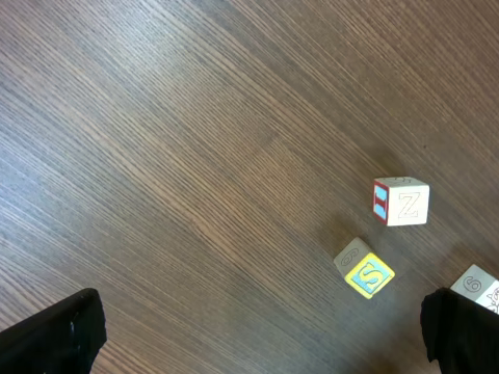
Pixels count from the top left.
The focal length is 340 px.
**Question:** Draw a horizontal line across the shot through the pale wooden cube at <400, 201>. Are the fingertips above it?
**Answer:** no

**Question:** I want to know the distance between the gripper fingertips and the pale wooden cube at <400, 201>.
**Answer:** roughly 17.8 cm

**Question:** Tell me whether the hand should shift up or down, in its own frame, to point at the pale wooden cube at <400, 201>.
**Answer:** down

